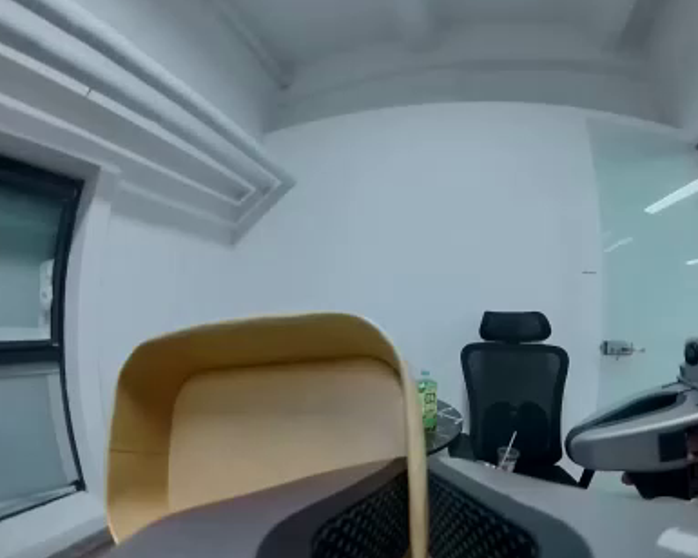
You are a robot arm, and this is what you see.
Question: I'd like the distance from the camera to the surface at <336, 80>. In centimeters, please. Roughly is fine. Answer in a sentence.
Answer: Looking through the camera, the surface at <336, 80> is about 220 cm away.

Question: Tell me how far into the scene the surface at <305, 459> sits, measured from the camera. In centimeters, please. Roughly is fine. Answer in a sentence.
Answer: The depth of the surface at <305, 459> is 12 cm.

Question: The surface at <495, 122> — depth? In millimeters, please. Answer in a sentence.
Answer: The camera is separated from the surface at <495, 122> by 1517 mm.

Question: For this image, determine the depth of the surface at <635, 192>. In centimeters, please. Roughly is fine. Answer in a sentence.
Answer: The surface at <635, 192> is at a depth of 107 cm.

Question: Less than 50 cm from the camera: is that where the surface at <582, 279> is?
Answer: No

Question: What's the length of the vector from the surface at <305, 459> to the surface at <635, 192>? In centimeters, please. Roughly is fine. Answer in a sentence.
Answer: The distance of the surface at <305, 459> from the surface at <635, 192> is about 204 cm.

